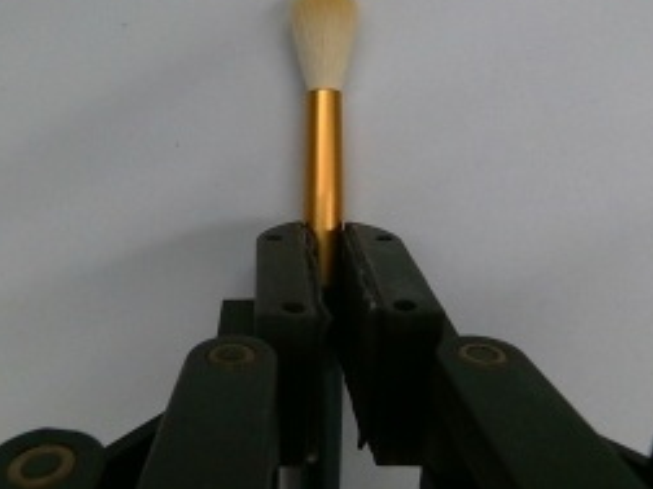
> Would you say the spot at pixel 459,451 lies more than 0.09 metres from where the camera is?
nope
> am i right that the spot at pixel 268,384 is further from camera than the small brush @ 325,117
nope
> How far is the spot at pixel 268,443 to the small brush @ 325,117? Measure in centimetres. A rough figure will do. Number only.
7
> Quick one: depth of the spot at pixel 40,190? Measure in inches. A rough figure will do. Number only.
4
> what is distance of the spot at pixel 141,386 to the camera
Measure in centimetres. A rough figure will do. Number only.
11
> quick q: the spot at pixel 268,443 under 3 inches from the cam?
yep
